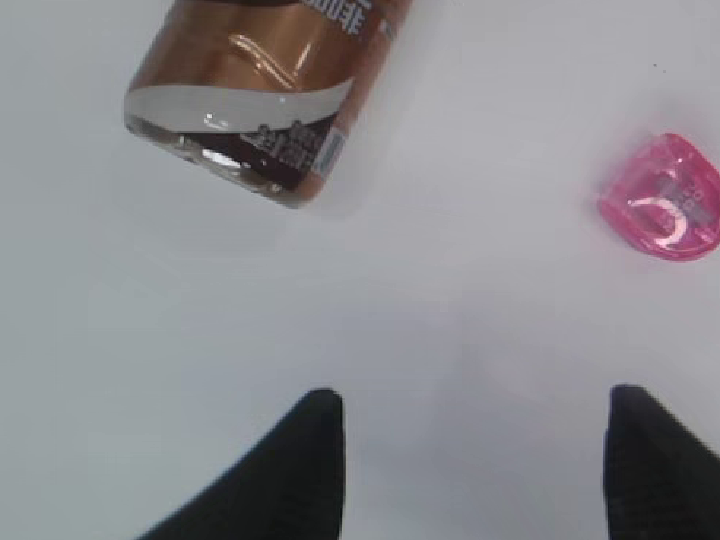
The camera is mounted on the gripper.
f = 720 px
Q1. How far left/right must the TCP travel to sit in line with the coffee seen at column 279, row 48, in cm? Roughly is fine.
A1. 5 left

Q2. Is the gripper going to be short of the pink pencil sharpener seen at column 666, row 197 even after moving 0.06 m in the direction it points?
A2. yes

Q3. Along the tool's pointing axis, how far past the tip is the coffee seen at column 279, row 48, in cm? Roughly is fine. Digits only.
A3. 9

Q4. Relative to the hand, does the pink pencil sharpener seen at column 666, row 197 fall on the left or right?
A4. right

